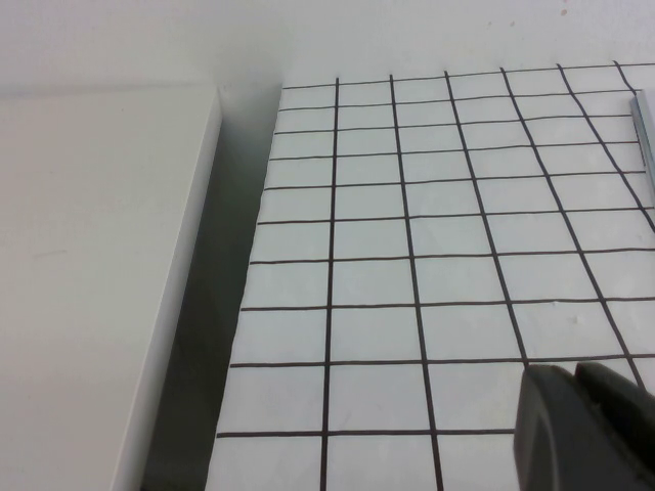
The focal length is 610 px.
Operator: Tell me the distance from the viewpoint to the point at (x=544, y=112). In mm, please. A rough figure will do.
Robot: ~496 mm
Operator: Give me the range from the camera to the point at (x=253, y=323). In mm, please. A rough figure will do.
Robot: ~342 mm
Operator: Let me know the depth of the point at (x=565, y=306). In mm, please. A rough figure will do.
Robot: ~333 mm
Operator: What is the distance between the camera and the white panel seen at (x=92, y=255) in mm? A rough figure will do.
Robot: ~404 mm
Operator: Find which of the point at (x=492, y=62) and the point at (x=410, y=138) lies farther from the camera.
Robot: the point at (x=492, y=62)
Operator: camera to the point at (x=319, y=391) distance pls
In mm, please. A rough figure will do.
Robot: ~303 mm
